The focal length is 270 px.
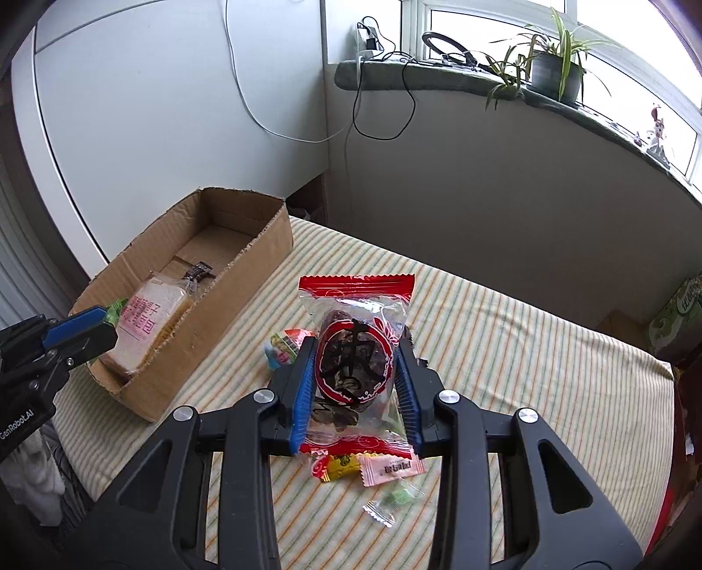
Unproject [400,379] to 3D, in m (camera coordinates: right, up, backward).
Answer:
(0.017, -0.037, -0.092)

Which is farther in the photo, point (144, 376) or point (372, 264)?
point (372, 264)

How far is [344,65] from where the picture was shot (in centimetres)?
51.0

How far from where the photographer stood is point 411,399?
0.254 feet

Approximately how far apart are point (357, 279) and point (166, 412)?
0.703 feet

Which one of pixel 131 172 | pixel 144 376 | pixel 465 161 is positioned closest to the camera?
pixel 144 376

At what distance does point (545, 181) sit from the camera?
454 mm

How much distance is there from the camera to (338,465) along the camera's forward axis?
0.516 feet

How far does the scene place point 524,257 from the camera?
0.595m

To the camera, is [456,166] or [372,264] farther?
[456,166]

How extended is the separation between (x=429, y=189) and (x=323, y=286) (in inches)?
23.32

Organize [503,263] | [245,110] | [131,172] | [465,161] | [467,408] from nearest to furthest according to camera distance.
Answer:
1. [467,408]
2. [131,172]
3. [245,110]
4. [465,161]
5. [503,263]

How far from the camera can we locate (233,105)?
0.397m

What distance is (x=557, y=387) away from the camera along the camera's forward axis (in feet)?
0.611

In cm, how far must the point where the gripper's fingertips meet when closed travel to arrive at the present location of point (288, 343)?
10.3

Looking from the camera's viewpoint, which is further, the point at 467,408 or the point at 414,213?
the point at 414,213

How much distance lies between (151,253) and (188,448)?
0.327m

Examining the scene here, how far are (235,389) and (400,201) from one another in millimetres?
618

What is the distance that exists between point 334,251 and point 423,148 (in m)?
0.415

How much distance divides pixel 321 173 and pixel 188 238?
0.523 meters

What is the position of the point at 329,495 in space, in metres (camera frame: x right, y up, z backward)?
(-0.016, -0.156, -0.145)

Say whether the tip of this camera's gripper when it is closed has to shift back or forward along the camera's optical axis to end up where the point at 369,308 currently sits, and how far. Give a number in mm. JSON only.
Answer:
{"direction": "back", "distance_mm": 18}

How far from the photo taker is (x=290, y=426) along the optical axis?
68 millimetres

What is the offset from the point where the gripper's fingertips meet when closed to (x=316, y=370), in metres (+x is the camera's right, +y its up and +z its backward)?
(-0.015, 0.001, 0.031)

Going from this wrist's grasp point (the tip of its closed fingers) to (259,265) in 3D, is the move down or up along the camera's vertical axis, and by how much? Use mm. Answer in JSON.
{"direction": "up", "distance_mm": 47}

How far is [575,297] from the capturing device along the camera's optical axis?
0.568 meters

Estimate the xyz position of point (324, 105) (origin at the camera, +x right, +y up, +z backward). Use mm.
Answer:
(-74, 456, -614)
